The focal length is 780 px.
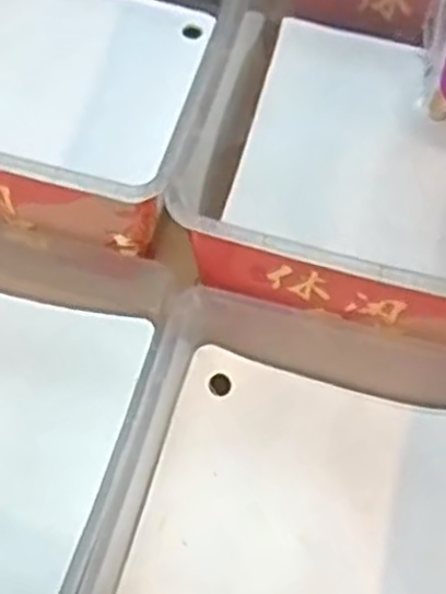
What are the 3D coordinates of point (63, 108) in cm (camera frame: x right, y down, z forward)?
(-13.6, -15.6, 69.6)

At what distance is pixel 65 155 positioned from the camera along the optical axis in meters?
0.683

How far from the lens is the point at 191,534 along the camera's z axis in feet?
1.896

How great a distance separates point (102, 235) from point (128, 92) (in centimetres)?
17.3

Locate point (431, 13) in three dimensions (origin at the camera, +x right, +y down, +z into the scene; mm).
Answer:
(166, -221, 690)

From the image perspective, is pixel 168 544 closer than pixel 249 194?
Yes

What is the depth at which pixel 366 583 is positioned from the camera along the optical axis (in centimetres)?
55.8

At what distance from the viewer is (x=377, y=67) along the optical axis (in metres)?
0.691

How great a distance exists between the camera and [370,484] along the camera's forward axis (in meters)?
0.595

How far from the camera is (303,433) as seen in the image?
0.617 meters

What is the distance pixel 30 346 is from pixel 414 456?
330mm

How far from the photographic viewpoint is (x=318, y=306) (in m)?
0.585

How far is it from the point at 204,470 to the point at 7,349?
20.1 cm

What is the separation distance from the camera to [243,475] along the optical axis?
23.67 inches

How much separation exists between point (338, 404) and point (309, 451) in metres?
0.047

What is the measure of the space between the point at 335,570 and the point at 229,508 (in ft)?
0.306

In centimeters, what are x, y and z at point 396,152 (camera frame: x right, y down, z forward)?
(13.7, -11.0, 66.0)

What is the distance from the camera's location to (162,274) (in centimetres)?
61.7

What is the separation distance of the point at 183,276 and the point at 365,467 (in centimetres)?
21.1
